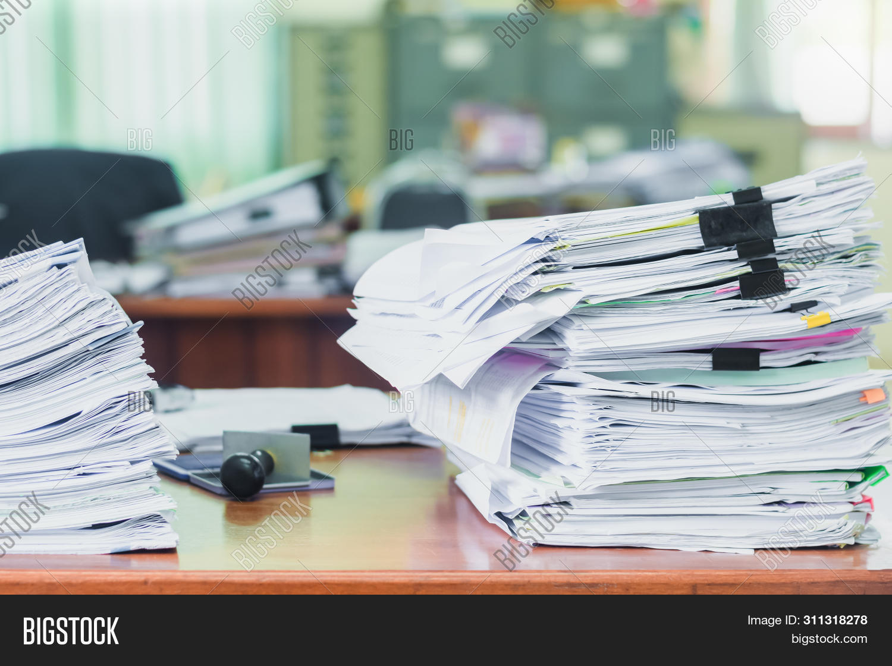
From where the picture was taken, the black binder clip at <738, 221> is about 91.5 centimeters away.
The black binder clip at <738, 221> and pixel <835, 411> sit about 14.8 centimeters from each other.
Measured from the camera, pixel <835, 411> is 92.1 centimeters away.
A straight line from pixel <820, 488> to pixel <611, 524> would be 14.8 centimeters long.
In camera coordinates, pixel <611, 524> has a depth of 91.0 centimeters.
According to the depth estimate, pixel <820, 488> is 91.8 centimeters from the camera.
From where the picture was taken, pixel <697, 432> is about 91.2 centimeters away.
